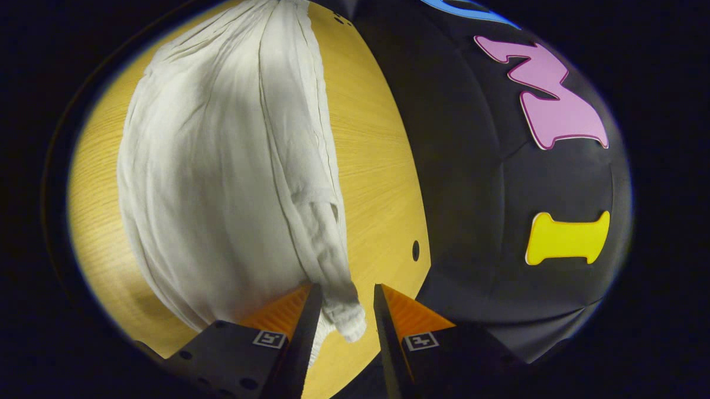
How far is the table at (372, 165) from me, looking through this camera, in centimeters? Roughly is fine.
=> 28 centimeters
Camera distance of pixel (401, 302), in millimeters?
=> 99 millimeters
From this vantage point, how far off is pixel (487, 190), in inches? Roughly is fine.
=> 16 inches
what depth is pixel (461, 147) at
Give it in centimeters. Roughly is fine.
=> 42 centimeters
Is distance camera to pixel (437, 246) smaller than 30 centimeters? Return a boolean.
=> false
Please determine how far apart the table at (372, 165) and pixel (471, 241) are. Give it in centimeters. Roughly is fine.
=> 42 centimeters
